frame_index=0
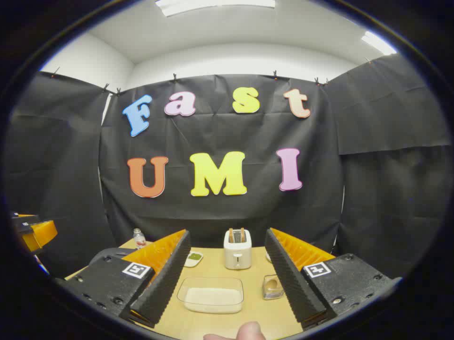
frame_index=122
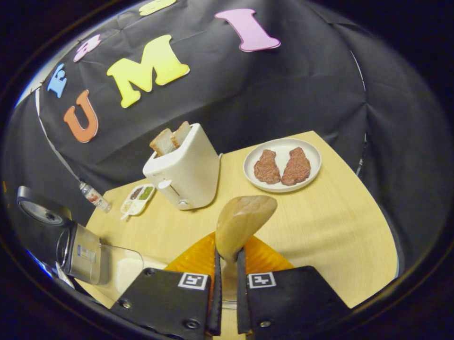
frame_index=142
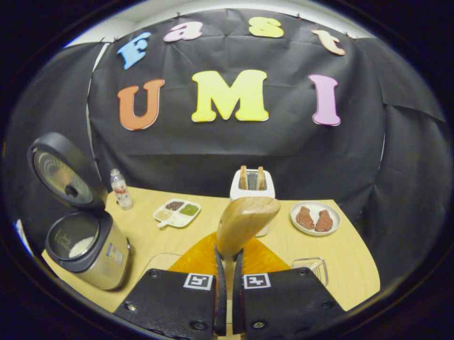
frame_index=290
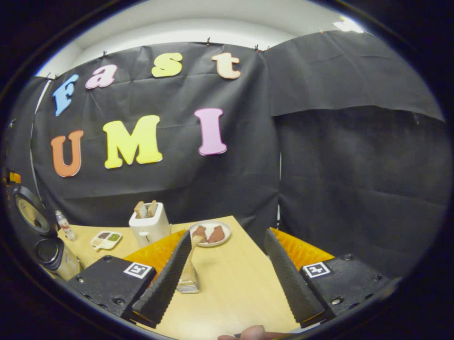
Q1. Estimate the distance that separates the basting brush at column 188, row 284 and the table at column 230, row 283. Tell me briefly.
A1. Approximately 5.4 inches.

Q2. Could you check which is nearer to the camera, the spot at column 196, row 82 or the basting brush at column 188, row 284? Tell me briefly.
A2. The basting brush at column 188, row 284, I think.

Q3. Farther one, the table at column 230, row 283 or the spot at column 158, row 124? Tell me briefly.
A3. The spot at column 158, row 124 is further away.

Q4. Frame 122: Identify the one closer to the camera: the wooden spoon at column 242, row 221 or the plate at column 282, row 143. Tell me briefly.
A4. The wooden spoon is nearer.

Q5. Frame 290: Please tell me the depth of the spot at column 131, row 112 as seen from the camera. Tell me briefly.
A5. About 28.1 inches from the camera.

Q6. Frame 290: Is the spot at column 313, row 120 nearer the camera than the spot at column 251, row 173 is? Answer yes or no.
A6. yes

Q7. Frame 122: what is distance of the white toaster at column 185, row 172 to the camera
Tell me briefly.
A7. Around 12.1 inches.

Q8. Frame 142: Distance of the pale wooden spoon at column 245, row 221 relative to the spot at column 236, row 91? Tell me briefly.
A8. approx 28.1 inches

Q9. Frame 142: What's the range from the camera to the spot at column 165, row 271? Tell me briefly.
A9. About 2.4 inches.

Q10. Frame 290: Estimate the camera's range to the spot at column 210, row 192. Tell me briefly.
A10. About 35.9 inches from the camera.

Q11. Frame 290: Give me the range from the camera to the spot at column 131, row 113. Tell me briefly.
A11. Close to 28.2 inches.

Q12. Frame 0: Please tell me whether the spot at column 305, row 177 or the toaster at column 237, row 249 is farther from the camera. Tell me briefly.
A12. Probably the spot at column 305, row 177.

